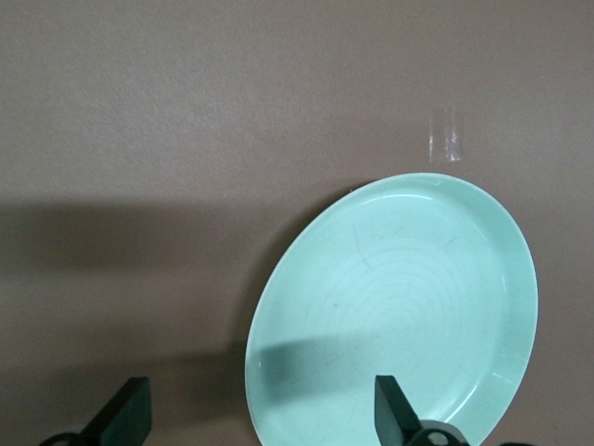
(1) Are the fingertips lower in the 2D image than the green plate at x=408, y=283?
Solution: Yes.
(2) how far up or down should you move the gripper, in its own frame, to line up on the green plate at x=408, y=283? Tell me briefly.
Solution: It's 3.3 cm up.
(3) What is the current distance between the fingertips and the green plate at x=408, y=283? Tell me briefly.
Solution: About 10.3 cm from the green plate.
